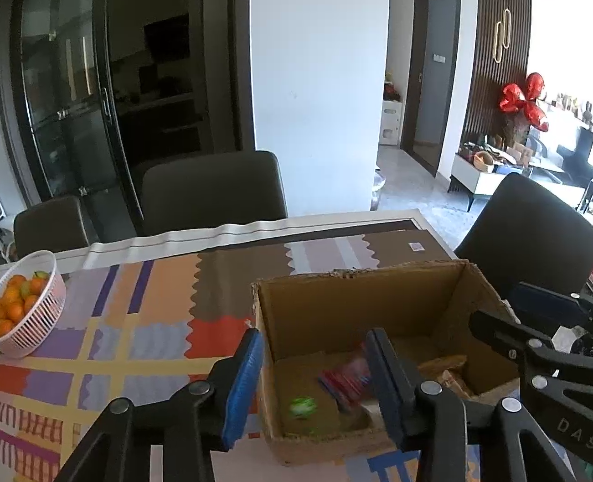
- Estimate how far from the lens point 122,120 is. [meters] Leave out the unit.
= 2.61
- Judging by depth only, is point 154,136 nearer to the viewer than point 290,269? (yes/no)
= no
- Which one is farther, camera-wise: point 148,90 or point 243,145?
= point 148,90
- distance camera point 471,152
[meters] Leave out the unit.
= 1.90
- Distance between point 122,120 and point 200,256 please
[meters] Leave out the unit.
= 3.16
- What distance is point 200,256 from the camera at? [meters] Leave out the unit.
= 0.52
